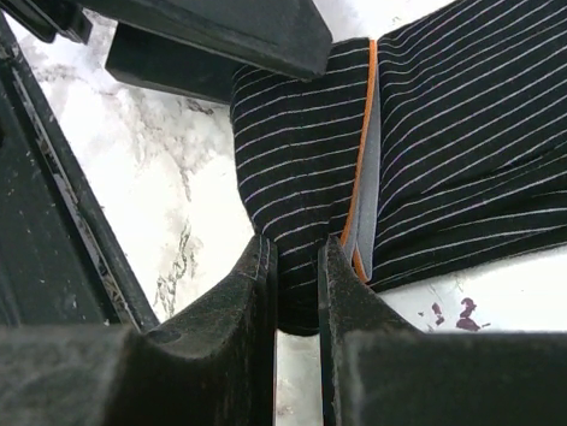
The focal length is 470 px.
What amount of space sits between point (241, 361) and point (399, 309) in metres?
0.093

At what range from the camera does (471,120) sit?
0.466ft

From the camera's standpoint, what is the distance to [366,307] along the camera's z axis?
87 millimetres

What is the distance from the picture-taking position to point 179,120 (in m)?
0.223

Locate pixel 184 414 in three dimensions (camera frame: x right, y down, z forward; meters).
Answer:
(-0.010, 0.022, 0.053)

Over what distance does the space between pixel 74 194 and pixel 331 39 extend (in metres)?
0.177

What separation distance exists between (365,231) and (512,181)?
1.81 inches

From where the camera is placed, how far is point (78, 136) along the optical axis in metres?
0.257

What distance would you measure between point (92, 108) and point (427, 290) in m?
0.202

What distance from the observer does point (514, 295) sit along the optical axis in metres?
0.135

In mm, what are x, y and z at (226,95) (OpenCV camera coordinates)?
(-22, -45, 182)

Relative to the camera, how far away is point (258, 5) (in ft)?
0.393

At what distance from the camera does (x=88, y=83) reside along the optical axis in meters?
0.267

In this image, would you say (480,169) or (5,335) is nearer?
(5,335)

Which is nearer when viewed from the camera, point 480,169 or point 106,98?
point 480,169

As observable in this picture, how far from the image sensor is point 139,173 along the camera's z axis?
22.6cm

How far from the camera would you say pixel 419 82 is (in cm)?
15.5

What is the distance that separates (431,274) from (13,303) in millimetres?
205

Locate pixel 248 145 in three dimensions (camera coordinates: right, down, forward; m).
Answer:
(-0.011, -0.022, 0.153)

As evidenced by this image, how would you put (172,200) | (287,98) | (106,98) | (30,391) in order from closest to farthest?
(30,391), (287,98), (172,200), (106,98)

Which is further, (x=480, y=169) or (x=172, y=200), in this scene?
(x=172, y=200)

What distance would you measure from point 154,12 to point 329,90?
6.2cm

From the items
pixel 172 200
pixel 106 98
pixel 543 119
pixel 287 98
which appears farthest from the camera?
pixel 106 98
